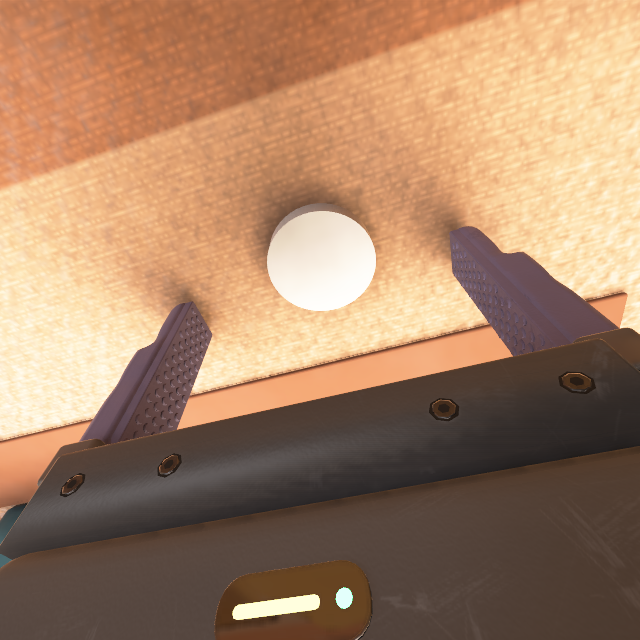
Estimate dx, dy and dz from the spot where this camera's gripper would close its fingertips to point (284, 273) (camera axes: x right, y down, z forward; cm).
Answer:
(-1.5, -0.5, -0.9)

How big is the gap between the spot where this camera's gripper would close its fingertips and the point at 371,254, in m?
0.026

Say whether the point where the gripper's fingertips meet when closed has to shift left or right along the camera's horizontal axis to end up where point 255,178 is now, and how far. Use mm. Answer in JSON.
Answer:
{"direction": "left", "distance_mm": 25}

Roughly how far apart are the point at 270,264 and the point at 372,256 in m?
0.041

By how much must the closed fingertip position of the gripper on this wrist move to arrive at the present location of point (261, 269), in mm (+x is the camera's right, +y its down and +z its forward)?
(-26, -8, 1)

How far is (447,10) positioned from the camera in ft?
0.348

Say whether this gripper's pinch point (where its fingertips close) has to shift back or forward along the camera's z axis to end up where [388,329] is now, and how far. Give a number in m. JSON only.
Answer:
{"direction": "forward", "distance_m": 0.022}

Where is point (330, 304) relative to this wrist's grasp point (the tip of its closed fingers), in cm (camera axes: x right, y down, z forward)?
(0.4, 0.8, 0.1)

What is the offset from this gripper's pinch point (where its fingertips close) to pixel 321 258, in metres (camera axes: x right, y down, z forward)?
(0.000, -0.010, -0.012)

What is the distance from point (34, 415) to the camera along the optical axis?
0.201 meters

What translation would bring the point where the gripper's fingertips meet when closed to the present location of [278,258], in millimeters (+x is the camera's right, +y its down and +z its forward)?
(-17, -10, -12)

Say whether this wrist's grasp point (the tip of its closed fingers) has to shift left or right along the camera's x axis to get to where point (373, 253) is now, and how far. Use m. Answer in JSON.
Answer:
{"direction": "right", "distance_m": 0.021}

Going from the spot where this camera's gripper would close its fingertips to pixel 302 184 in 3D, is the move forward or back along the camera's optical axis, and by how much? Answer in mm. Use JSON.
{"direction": "back", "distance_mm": 19}

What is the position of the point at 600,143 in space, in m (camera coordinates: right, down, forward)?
(0.103, -0.065, 0.128)

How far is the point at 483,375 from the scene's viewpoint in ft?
0.201

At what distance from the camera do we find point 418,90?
4.63 inches

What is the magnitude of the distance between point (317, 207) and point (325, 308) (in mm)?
43

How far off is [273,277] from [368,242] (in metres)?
0.041

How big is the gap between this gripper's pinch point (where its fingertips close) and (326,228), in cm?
2.8

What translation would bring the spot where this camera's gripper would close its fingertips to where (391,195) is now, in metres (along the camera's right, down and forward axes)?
(0.028, -0.034, -0.015)
